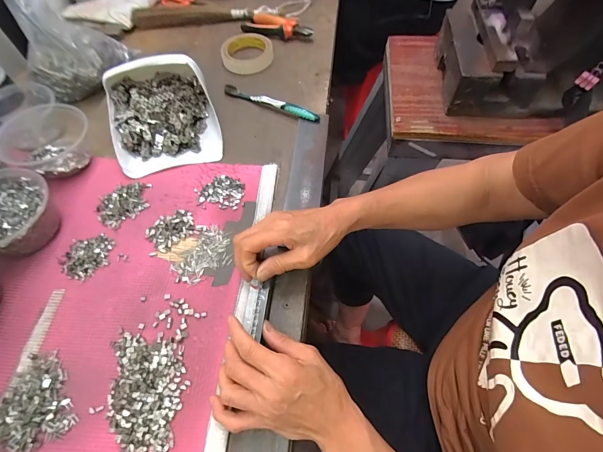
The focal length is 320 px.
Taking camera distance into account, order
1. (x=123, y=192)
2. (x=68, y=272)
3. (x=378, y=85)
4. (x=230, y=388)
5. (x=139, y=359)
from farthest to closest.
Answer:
(x=378, y=85), (x=123, y=192), (x=68, y=272), (x=139, y=359), (x=230, y=388)

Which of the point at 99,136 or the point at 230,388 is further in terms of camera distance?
the point at 99,136

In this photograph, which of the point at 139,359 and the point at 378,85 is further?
the point at 378,85

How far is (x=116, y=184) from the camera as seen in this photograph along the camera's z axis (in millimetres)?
457

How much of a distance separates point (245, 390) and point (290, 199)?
9.66 inches

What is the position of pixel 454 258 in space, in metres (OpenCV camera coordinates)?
(0.271, 0.058, 0.567)

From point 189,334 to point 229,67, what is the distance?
19.15 inches

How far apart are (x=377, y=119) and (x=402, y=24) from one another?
1.342 ft

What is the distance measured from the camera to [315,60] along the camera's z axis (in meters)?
0.609

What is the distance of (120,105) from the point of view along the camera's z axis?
1.612 feet

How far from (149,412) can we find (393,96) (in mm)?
606

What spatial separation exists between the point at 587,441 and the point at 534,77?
1.685 feet

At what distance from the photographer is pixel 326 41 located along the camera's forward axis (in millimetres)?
634

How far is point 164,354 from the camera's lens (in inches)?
13.39

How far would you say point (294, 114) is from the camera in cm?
52.7

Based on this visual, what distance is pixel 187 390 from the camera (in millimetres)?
325

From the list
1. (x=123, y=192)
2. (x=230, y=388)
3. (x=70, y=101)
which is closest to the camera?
(x=230, y=388)

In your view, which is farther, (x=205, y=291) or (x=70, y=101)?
(x=70, y=101)

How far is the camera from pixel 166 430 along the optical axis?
0.306 metres

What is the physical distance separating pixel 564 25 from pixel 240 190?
1.736 ft

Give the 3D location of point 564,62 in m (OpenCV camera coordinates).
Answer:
(0.417, -0.259, 0.506)

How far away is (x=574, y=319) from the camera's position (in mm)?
241

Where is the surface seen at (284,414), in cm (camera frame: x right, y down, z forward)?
(-1.6, 17.0, 28.9)
